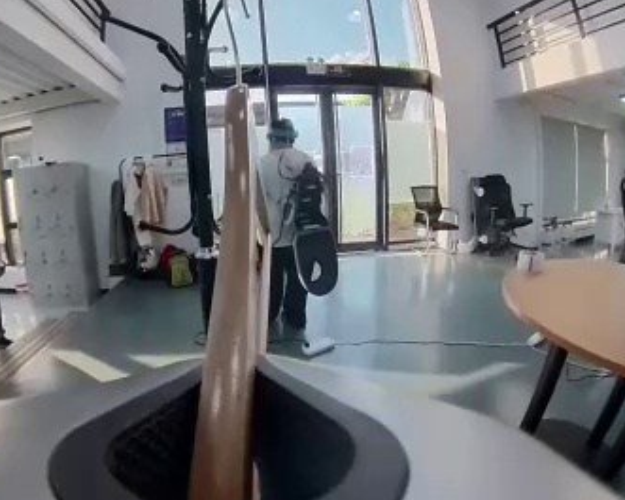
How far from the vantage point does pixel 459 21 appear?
3.46m

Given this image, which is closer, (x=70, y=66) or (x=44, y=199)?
(x=70, y=66)

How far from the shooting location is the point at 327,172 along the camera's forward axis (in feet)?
12.54

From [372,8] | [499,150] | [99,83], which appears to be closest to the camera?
[99,83]

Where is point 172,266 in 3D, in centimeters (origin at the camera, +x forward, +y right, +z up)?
(271.4, -142.5, -19.9)

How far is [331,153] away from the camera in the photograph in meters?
3.78

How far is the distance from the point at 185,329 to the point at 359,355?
4.181 feet

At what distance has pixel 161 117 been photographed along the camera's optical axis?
2824mm

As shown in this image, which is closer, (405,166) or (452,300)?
(452,300)

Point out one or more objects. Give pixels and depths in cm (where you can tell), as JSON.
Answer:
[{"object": "hanger", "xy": [223, 370]}, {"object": "coat rack", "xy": [193, 31], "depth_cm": 44.4}]

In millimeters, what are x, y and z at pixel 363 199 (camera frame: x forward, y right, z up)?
(4063, 733, 710)

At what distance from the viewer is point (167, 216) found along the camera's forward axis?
3.07 metres

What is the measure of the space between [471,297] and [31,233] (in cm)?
471.1

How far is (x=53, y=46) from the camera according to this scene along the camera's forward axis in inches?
50.65

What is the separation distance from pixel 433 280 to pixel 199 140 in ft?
10.15

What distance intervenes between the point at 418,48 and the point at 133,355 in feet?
16.91

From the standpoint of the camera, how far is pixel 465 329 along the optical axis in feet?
6.87

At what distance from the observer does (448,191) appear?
402.2cm
